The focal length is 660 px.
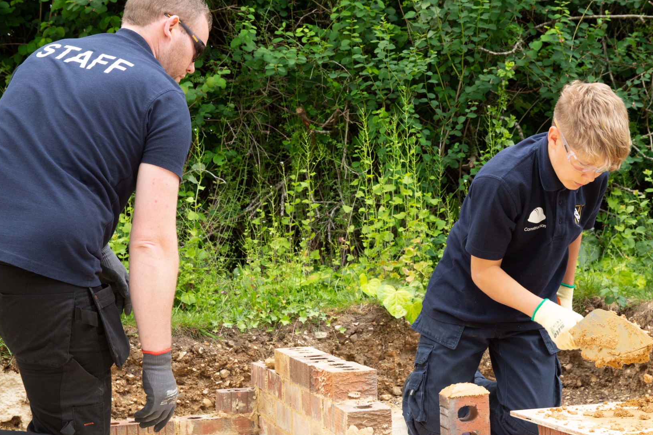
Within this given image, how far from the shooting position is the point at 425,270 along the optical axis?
168 inches

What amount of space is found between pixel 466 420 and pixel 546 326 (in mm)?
493

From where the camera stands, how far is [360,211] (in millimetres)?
4783

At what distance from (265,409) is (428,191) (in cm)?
264

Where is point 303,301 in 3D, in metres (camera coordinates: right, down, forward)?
(-0.14, 0.52, 4.09)

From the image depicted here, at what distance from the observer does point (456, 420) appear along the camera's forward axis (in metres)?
2.46

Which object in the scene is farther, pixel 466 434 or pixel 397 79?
pixel 397 79

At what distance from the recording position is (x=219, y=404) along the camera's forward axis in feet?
10.2

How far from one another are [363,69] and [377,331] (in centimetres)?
231

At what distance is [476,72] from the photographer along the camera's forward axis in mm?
5232

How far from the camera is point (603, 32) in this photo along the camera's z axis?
17.0ft

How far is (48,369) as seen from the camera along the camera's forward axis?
7.00 ft

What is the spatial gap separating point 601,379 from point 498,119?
215cm

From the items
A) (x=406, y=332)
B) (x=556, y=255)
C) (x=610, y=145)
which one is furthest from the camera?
(x=406, y=332)

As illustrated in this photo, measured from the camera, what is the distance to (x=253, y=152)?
5.58 m

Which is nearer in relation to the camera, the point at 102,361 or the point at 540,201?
the point at 102,361

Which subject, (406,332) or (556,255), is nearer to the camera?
(556,255)

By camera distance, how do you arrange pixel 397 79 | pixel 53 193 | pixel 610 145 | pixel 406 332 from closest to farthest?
pixel 53 193 < pixel 610 145 < pixel 406 332 < pixel 397 79

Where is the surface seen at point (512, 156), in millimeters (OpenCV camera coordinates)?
(772, -252, 2749)

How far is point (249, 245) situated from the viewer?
4.68 meters

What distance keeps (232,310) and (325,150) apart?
202 centimetres

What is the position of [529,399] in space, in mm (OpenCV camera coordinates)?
(919, 826, 2967)

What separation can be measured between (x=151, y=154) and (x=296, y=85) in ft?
11.5
